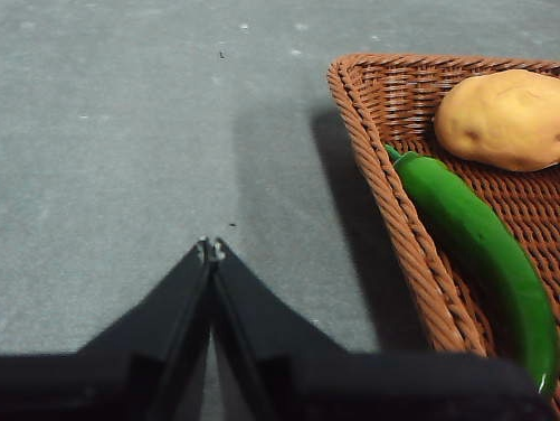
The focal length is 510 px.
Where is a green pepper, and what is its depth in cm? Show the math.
Pixel: (474, 236)
Opposite edges: (465, 272), (515, 239)
Apparent size = sqrt((515 - 465)^2 + (272 - 239)^2) = 60 px
True size: about 2.7 cm
Depth = focal length * true size / apparent size = 510 * 2.7 / 60 = 22.9 cm
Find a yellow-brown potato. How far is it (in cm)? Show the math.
Pixel: (496, 119)
Opposite edges: (496, 73), (496, 166)
Apparent size = 166 - 73 = 93 px
True size: about 5.9 cm
Depth = focal length * true size / apparent size = 510 * 5.9 / 93 = 32.4 cm
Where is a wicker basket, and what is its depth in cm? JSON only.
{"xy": [387, 95], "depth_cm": 36.7}
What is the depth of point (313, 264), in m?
0.281
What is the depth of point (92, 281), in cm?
26.6
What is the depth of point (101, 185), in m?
0.330
